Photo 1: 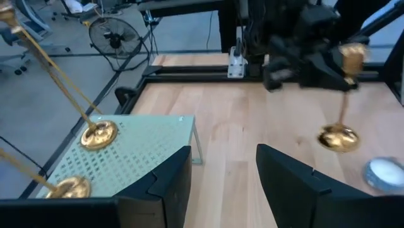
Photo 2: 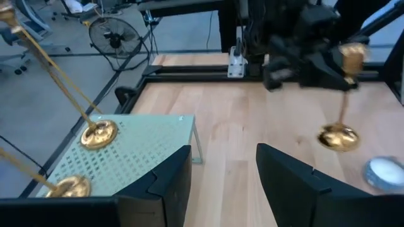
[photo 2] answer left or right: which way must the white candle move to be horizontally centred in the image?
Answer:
left
